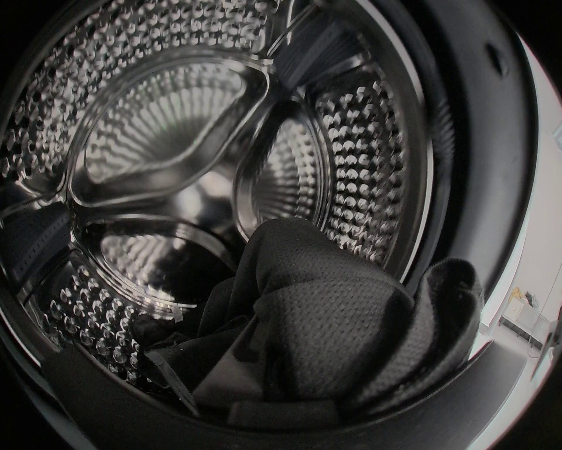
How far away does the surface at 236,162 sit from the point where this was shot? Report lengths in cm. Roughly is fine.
It's 21 cm away.

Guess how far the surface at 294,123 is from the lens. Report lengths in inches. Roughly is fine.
The surface at 294,123 sits about 10 in away.

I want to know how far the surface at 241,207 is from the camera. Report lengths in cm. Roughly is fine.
It's about 23 cm away.

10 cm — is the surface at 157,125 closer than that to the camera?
no

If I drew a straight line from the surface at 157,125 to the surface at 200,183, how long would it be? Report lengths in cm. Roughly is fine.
roughly 11 cm

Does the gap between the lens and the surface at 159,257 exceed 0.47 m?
no

